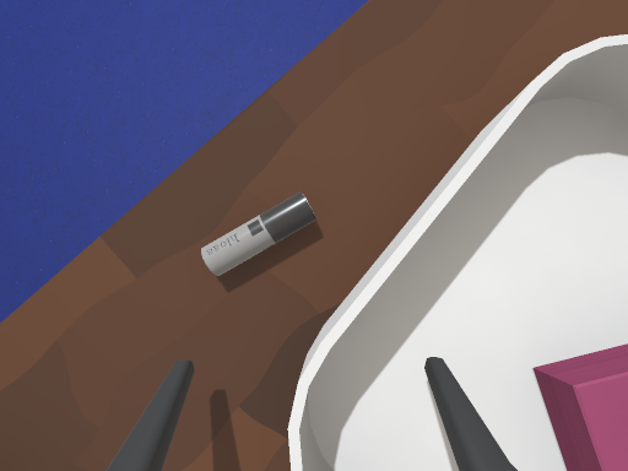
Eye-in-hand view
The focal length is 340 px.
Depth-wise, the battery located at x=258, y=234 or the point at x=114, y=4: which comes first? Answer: the battery located at x=258, y=234
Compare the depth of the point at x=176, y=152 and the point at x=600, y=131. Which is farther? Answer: the point at x=176, y=152
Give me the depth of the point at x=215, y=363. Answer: 14.8 cm
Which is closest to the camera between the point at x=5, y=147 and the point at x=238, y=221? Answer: the point at x=238, y=221
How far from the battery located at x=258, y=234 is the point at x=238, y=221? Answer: 2.1 cm
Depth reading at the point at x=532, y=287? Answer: 14.3 cm
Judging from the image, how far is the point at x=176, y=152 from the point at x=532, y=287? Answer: 115.2 cm
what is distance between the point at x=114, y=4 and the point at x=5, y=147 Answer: 62.6 cm
